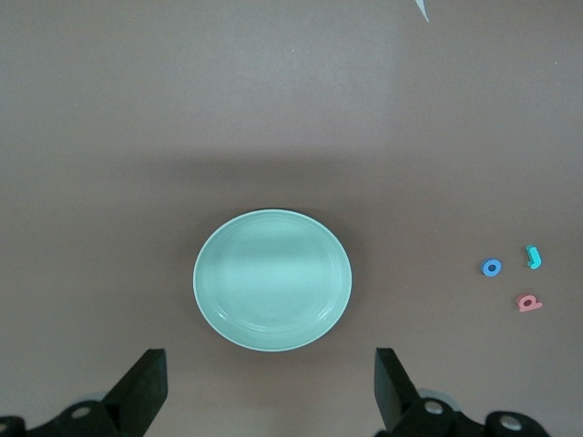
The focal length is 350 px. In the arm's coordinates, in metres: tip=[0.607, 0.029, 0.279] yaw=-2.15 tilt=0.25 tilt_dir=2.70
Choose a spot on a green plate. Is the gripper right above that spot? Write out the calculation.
Green plate: at (271, 279)
Spot straight below the gripper: (276, 196)
Gap right in the image ≈ -0.010 m
Gap up in the image ≈ -0.111 m
Image right, in the arm's axes = (cos(yaw), sin(yaw)) = (cos(-2.15), sin(-2.15)) = (-0.547, -0.837)
Image up, in the arm's axes = (-sin(yaw), cos(yaw)) = (0.837, -0.547)
Move = gap right · image right + gap up · image up = -0.010 · (-0.547, -0.837) + (-0.111) · (0.837, -0.547) = (-0.087, 0.069) m
Goal = tip + move = (0.607, 0.029) + (-0.087, 0.069) = (0.520, 0.098) m
Length of the move = √((-0.087)² + 0.069²) = 0.111 m
Lined up (within 0.02 m)? 0.111 ≥ 0.02, so no
